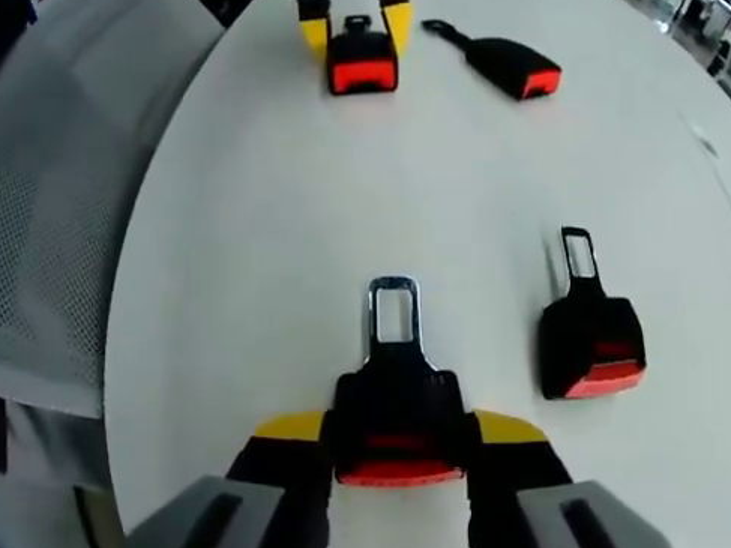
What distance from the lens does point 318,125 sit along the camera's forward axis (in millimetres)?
196

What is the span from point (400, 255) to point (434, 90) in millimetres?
143

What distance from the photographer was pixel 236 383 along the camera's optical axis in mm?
136

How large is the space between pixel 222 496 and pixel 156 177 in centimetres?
22.0

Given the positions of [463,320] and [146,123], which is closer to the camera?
[463,320]

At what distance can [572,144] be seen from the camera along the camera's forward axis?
0.601 ft

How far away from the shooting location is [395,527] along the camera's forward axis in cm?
10.6

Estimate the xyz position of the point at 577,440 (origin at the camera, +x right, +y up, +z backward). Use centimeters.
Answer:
(10.1, -8.2, -11.3)

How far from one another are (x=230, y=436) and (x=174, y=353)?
0.053 m

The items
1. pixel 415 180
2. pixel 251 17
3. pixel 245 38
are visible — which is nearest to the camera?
pixel 415 180

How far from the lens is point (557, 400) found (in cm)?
12.3

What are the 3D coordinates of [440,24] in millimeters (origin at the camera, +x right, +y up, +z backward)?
(72, 256, -245)

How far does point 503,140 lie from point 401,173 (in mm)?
78

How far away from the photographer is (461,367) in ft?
0.438

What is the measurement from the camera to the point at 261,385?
5.31 inches

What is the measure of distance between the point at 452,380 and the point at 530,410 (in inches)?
1.73

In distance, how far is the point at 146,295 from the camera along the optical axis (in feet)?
0.511

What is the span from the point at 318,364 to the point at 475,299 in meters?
0.079

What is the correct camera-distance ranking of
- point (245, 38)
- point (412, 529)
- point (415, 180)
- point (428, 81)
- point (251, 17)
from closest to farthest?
point (412, 529)
point (415, 180)
point (428, 81)
point (245, 38)
point (251, 17)

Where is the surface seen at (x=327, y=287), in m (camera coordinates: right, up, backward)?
(-0.018, -0.006, -0.151)

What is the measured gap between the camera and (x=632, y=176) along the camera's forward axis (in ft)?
0.565

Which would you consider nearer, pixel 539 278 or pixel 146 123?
pixel 539 278
